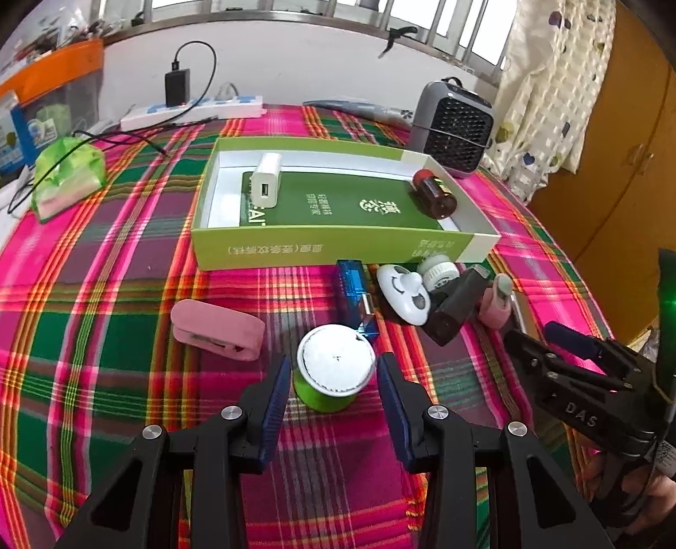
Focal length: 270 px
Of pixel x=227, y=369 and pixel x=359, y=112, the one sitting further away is pixel x=359, y=112.
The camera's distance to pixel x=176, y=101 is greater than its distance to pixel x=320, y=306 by 17cm.
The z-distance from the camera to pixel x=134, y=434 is 9cm.
